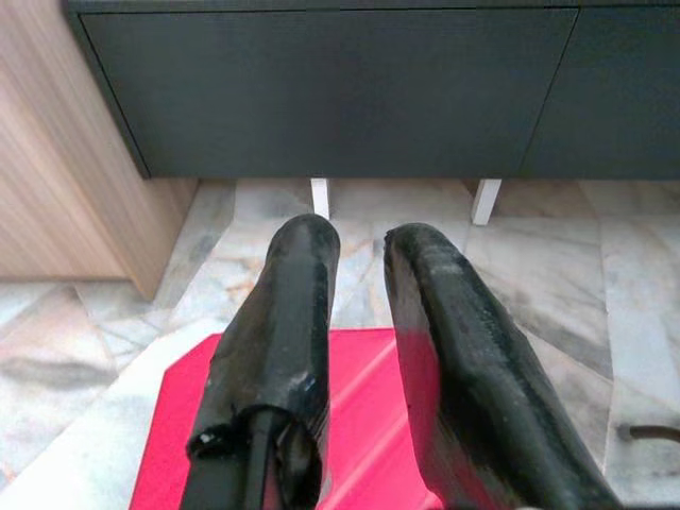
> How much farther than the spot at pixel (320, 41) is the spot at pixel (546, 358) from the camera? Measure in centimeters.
Compared with the spot at pixel (320, 41), the spot at pixel (546, 358) is farther from the lens by 15.6 centimeters.
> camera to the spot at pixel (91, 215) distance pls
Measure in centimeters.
Along the camera's viewing axis, the spot at pixel (91, 215) is 73.1 centimeters out.
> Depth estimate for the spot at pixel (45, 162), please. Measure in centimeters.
The estimated depth of the spot at pixel (45, 162) from the camera is 64.6 centimeters.
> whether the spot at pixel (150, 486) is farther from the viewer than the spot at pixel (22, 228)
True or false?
False.
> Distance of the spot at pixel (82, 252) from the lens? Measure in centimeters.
The picture puts the spot at pixel (82, 252) at a depth of 81.0 centimeters.
